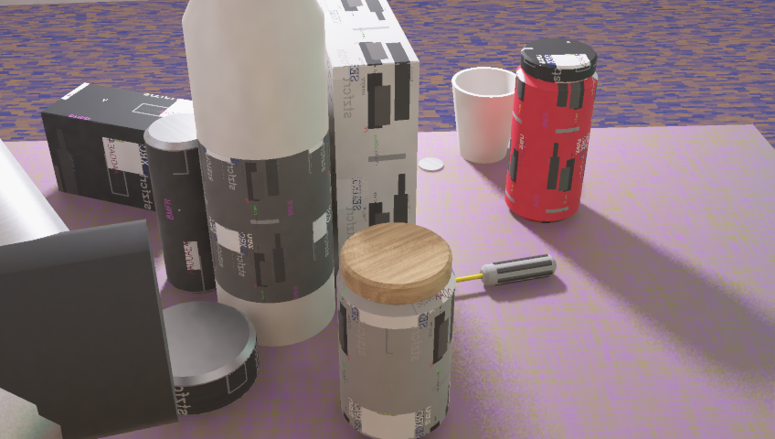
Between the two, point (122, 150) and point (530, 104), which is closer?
point (530, 104)

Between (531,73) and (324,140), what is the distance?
0.210 m

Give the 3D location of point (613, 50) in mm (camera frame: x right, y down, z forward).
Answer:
(778, -580, 3073)

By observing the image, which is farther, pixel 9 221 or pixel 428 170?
pixel 428 170

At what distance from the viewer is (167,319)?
618mm

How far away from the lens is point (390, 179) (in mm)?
647

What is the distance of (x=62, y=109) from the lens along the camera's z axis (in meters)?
0.783

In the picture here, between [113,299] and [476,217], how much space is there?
46.9 centimetres

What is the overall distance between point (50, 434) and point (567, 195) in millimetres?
505

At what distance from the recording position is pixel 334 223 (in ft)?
2.233

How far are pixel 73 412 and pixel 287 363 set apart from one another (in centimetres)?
27.5

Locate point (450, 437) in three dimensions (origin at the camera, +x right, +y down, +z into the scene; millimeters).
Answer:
(40, 140, 575)

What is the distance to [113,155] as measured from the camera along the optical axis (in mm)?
776

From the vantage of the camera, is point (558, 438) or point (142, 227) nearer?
point (142, 227)

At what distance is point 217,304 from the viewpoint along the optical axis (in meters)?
0.632

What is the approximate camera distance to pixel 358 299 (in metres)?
0.516

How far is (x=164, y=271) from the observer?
722 mm
